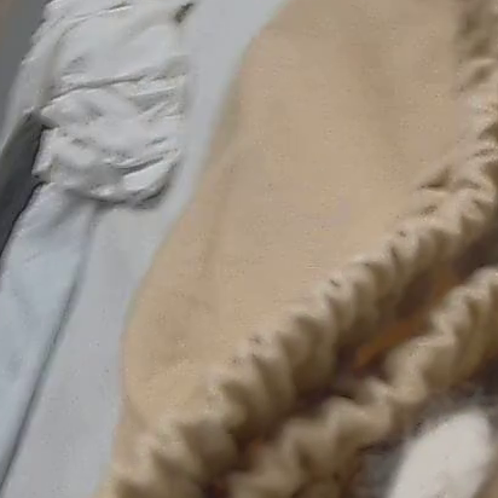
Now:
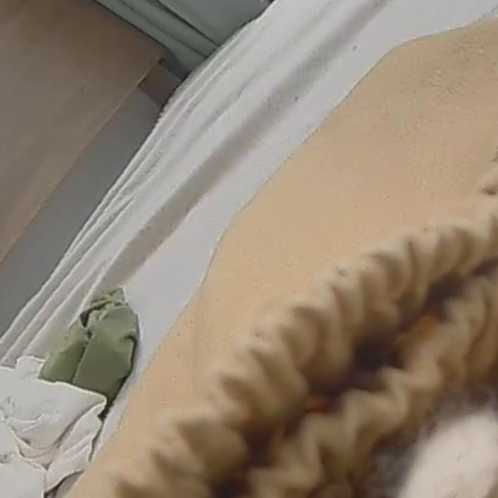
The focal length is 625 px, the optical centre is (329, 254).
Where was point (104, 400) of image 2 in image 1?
out of view
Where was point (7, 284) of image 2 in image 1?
[28, 4]
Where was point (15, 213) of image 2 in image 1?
out of view
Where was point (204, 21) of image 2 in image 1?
out of view
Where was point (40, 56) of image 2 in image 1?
out of view
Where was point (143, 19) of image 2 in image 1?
out of view
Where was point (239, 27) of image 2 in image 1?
out of view
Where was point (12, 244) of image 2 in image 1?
out of view
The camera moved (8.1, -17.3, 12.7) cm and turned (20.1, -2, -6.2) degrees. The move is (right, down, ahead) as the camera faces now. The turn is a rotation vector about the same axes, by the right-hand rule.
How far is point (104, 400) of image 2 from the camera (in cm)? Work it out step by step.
Match in image 1: out of view, so can't triangulate
Depth ≈ 40.1 cm
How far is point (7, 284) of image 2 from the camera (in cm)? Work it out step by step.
Match in image 1: (28, 4)
Lens distortion: too large to triangulate
Depth ≈ 99.9 cm
